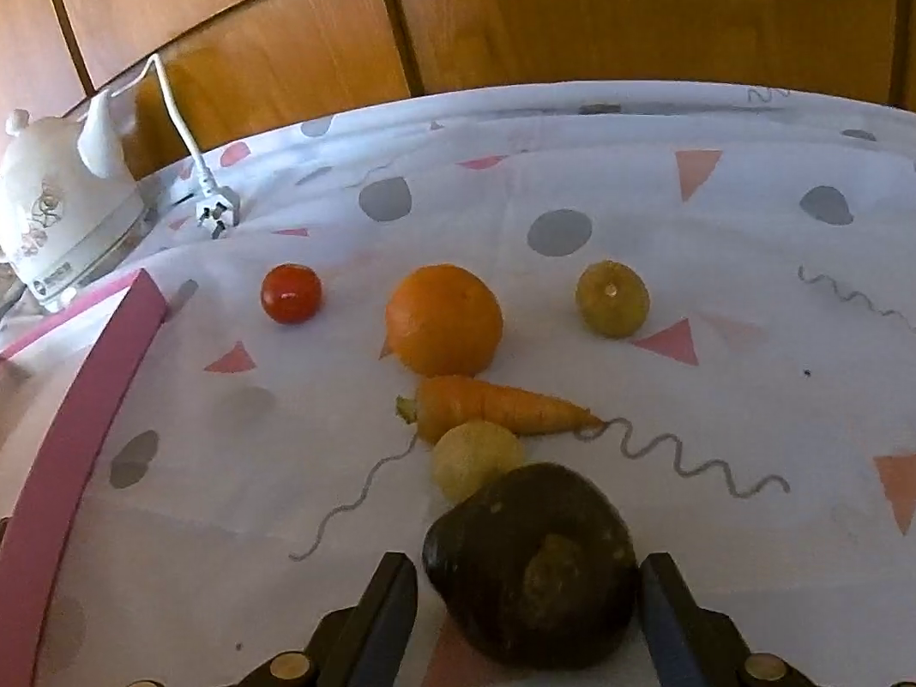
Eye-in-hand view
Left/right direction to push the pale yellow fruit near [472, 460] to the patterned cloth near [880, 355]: right.
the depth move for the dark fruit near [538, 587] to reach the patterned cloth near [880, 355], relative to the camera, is farther
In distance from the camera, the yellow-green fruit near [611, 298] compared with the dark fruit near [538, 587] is farther.
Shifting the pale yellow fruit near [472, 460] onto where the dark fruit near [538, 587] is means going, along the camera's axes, 0.02m to the right, 0.02m down and 0.03m back.
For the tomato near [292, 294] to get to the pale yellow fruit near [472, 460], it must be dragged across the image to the right.
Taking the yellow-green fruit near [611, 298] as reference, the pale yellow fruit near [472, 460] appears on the left side in the photo.
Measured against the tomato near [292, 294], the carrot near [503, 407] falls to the right in the image.
